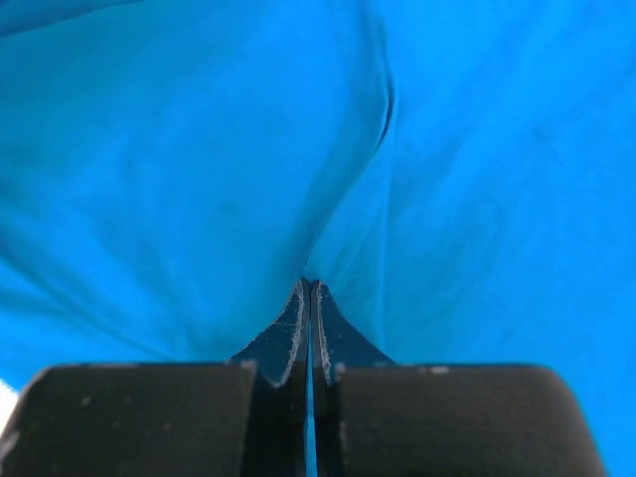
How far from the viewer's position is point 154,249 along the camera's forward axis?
149 millimetres

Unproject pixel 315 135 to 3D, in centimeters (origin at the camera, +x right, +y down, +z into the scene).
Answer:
(0.0, -4.3, 15.9)

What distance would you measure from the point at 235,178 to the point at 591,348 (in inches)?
7.23

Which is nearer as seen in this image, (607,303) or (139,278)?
(139,278)

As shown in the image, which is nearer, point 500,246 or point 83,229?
point 83,229

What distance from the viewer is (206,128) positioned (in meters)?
0.151

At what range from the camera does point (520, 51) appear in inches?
7.01

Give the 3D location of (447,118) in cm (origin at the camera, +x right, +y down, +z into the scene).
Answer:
(5.8, -5.3, 17.1)

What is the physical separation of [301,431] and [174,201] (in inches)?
4.36

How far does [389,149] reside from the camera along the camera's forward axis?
16.4 centimetres

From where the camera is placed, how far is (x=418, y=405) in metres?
0.032

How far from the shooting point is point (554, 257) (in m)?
0.181

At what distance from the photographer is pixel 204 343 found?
151 millimetres

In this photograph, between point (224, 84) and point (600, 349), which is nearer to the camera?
point (224, 84)

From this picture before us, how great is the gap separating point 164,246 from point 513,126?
161 mm

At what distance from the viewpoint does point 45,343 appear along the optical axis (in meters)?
0.140

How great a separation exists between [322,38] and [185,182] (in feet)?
0.268

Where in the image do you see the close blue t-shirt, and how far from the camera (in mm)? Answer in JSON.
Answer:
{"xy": [199, 149], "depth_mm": 151}
